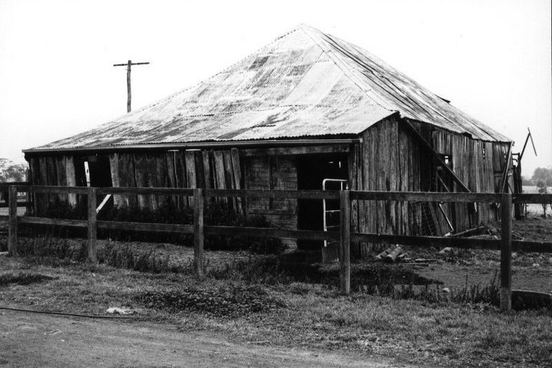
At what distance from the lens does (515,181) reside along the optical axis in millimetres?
30375

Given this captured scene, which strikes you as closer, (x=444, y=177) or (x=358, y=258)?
(x=358, y=258)

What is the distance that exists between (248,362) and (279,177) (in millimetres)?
9735

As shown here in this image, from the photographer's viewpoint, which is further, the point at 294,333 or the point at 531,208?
the point at 531,208

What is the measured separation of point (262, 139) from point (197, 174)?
2.42 metres

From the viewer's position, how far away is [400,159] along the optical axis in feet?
52.6

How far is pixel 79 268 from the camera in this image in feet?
31.3

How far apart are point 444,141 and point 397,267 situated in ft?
28.3

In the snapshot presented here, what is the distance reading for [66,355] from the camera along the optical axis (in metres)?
5.21

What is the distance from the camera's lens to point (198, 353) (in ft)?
17.2

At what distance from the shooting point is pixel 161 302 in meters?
7.19

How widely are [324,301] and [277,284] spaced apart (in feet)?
3.45

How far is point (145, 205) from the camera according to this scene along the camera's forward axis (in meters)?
16.9

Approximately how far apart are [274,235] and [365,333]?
2688mm

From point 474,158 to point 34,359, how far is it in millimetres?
19957

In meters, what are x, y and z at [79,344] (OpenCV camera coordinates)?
(-1.83, 1.49, 5.55)

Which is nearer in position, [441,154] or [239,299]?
[239,299]

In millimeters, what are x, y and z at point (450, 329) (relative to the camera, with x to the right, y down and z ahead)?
(1732, 1441, 5922)

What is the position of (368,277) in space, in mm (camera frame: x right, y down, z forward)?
(1481, 1498, 9547)

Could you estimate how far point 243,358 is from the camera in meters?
5.11

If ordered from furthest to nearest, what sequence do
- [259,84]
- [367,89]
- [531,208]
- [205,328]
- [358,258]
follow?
1. [531,208]
2. [259,84]
3. [367,89]
4. [358,258]
5. [205,328]

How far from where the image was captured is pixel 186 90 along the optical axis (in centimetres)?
2217

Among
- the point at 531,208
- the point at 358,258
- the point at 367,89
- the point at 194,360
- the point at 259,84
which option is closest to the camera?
the point at 194,360
